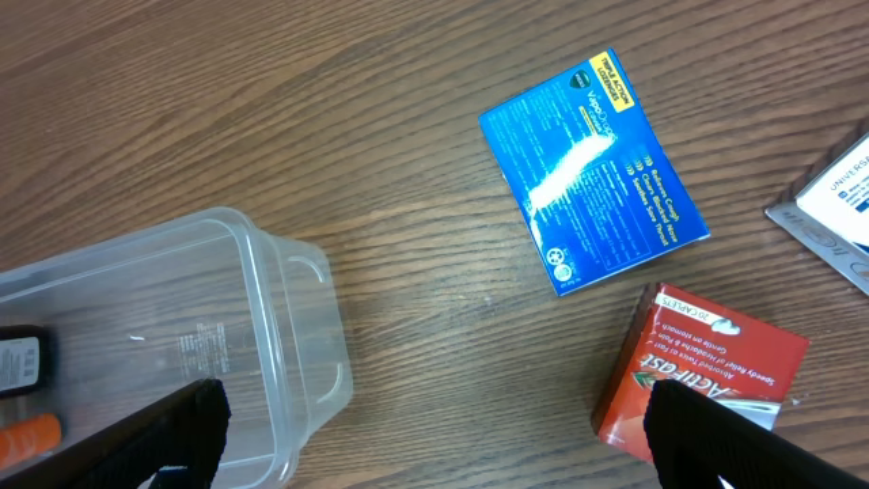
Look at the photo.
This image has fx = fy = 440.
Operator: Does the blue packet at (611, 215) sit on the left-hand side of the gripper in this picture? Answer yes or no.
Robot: No
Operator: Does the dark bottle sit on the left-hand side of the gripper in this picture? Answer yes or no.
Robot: Yes
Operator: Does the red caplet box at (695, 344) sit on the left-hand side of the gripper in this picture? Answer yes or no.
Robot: No
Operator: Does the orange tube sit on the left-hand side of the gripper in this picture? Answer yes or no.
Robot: Yes
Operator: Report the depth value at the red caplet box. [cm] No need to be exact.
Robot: Around 22 cm
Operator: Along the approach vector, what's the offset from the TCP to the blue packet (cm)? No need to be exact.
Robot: Around 15 cm
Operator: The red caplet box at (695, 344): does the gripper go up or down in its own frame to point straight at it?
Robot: Down
